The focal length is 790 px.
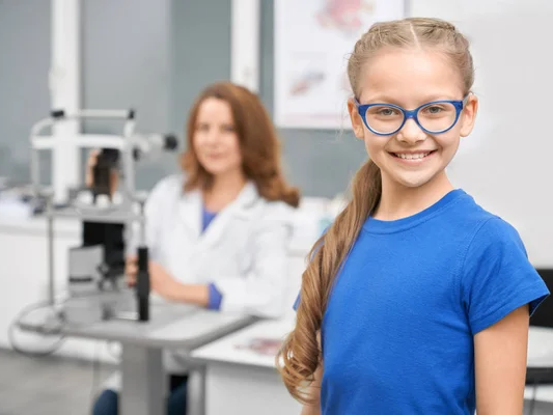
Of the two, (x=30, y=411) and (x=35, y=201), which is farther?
(x=35, y=201)

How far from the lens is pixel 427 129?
947mm

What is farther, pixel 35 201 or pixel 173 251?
pixel 35 201

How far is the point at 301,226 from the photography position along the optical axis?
11.4 feet

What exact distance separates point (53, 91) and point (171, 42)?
67cm

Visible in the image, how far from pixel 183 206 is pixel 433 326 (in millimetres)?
1536

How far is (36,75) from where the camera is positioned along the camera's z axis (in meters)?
4.20

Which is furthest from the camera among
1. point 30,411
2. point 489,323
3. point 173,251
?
point 30,411

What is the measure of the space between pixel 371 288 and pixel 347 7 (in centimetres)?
265

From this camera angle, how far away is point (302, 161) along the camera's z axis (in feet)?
12.2

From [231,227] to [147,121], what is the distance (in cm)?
179

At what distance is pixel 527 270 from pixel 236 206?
150 cm

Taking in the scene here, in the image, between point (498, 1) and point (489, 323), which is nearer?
point (489, 323)

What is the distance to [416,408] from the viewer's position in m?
0.97

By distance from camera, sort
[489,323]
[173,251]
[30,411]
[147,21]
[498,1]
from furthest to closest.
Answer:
[147,21] → [30,411] → [173,251] → [498,1] → [489,323]

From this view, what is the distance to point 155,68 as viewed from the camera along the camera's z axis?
3.94m

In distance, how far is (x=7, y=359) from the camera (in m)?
3.93

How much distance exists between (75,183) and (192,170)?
1822 millimetres

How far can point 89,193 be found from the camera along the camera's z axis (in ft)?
6.75

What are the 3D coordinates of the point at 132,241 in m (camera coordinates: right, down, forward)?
(-0.41, 0.10, 2.27)

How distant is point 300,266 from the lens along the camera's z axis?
339cm

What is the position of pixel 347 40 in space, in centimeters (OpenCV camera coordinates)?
(31, -74, 348)

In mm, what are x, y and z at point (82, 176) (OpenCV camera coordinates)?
(-1015, -160, 4141)
